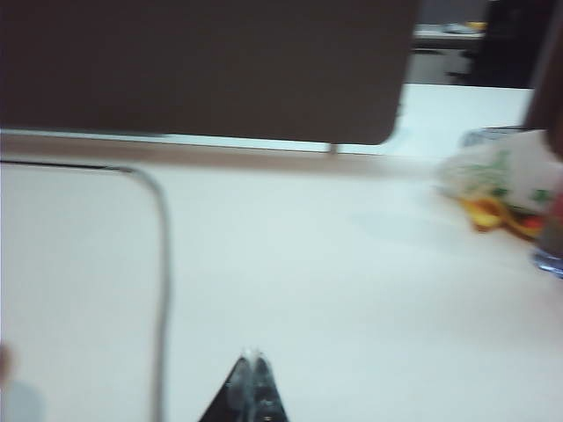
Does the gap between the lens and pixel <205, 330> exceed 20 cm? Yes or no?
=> Yes
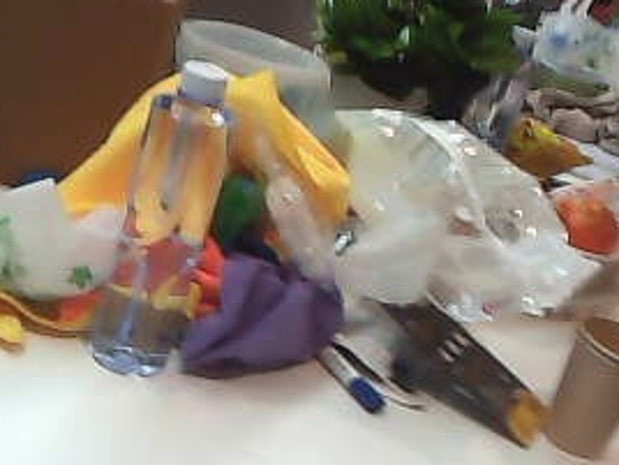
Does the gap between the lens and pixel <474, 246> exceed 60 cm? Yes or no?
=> Yes
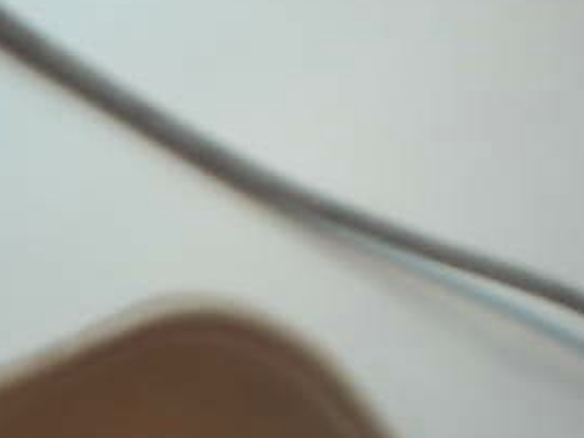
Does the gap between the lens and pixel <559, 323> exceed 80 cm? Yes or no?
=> No
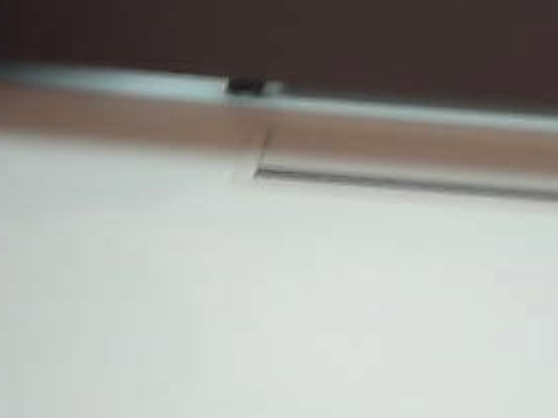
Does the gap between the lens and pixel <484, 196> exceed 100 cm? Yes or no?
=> No
